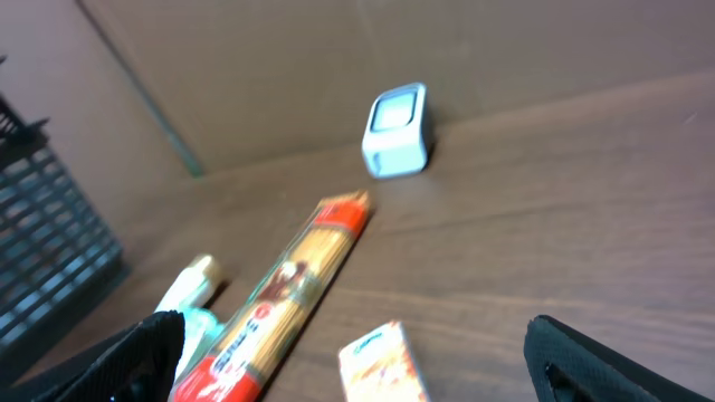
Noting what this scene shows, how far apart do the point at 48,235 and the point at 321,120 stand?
1.624ft

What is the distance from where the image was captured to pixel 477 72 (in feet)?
1.845

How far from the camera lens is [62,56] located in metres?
0.882

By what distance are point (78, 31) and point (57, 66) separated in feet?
0.360

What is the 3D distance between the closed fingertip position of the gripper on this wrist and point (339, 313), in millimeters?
267

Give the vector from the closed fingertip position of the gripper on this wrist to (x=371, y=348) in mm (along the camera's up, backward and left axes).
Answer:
(-75, -170, -13)

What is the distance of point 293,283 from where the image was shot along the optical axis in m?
0.364

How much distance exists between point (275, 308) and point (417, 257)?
0.149 metres

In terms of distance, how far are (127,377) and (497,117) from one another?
589mm

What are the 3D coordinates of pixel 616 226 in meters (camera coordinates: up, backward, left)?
(-0.023, -0.304, -0.222)

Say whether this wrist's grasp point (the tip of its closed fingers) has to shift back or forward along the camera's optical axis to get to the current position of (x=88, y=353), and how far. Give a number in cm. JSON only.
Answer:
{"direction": "back", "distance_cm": 2.6}

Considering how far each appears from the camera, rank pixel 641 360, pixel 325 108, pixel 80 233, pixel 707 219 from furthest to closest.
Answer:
pixel 325 108, pixel 80 233, pixel 707 219, pixel 641 360

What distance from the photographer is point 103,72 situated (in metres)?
0.951

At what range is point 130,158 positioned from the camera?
1.006 metres

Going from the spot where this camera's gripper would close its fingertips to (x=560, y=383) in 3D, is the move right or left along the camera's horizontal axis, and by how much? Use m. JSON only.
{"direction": "right", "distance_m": 0.047}

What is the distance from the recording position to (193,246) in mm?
629

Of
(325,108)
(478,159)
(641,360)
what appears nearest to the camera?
(641,360)

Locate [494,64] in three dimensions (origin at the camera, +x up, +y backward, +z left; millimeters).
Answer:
(205, -545, -212)

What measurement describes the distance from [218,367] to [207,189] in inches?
25.82

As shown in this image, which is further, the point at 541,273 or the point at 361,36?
the point at 361,36

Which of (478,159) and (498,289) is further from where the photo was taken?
(478,159)

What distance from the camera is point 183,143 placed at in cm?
101.7

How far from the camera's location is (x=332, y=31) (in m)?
0.626

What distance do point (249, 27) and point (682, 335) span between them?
0.747 meters

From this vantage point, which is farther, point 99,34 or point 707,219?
point 99,34

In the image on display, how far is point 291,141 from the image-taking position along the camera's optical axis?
32.54 inches

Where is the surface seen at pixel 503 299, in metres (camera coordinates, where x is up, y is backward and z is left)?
(-0.080, -0.289, -0.119)
